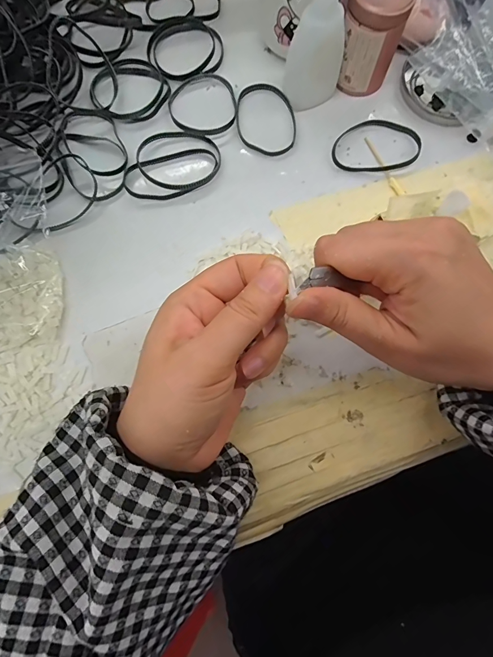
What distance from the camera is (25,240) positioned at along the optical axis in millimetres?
262

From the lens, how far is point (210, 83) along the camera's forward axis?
303 millimetres

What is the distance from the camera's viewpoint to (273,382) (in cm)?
24.3

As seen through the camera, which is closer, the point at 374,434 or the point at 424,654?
the point at 374,434

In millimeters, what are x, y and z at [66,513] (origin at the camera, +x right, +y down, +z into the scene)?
(-84, 86, 167)

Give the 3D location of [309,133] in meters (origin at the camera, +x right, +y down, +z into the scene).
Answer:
(0.051, -0.158, 0.290)

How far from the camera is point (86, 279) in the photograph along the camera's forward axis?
0.842 feet

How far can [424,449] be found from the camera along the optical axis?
9.18 inches

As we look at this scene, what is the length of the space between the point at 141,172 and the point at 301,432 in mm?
225

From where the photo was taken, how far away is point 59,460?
6.94 inches

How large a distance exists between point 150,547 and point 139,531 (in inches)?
0.46

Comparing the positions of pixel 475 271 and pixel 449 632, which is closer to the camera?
pixel 475 271

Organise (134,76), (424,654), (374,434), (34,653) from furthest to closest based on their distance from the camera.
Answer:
(424,654), (134,76), (374,434), (34,653)

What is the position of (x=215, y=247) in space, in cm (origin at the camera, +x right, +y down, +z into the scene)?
(-2.3, -6.0, 26.6)

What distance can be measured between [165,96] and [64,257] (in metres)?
0.16

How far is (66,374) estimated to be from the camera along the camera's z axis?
244 millimetres

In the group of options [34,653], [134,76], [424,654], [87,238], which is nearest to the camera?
[34,653]

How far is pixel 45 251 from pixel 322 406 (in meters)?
0.23

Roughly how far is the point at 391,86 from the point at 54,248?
0.30 metres

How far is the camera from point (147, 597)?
0.533 feet

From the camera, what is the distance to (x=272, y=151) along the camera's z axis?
0.29 m

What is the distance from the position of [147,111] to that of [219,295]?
20.5 centimetres
